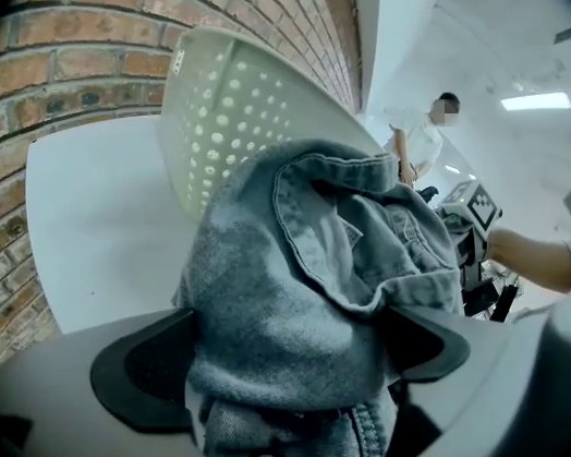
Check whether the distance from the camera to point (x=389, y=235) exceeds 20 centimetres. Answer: No.
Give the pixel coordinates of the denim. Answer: (x=308, y=286)
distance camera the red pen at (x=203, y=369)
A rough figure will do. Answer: Not in the image.
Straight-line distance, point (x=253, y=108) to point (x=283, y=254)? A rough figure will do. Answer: Roughly 9 centimetres.
